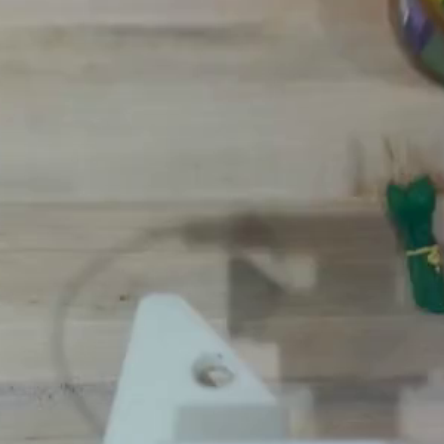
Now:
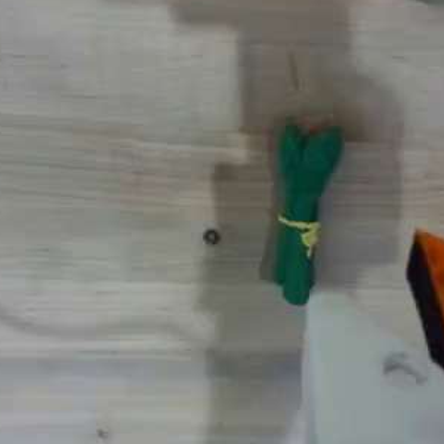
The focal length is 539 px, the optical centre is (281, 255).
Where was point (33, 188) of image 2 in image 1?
[213, 249]
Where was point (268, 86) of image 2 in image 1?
[373, 162]
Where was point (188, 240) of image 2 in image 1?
[324, 279]
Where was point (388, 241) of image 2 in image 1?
out of view
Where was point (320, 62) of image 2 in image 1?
[408, 142]
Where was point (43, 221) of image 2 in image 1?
[219, 272]
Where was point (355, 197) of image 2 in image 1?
out of view
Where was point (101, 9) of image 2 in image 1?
[257, 128]
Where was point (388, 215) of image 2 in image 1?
out of view
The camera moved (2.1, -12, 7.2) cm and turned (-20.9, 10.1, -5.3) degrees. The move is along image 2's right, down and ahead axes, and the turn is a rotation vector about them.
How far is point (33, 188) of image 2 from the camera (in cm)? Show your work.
In image 1: (213, 249)
Lens distortion: small
Corrected for the turn = (213, 249) rotated by (20.9, -10.1, 5.3) degrees = (114, 25)
Shift in y = 25 - 188 = -163 px
Pixels from centre = 25 - 255 = -230 px
Depth = (focal length * move down - pixels from centre * move ahead) / shift = (539 * (-12) - (-230) * 7.2) / (-163) = (-6468 - (-1656)) / (-163) = -4812 / (-163) = 29.5 cm
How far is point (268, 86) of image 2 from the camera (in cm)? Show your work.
In image 1: (373, 162)
Lens distortion: small
Corrected for the turn = (373, 162) rotated by (20.9, -10.1, 5.3) degrees = (301, -55)
Shift in y = -55 - 86 = -141 px
Pixels from centre = -55 - 255 = -310 px
Depth = (focal length * move down - pixels from centre * move ahead) / shift = (539 * (-12) - (-310) * 7.2) / (-141) = (-6468 - (-2232)) / (-141) = -4236 / (-141) = 30.0 cm
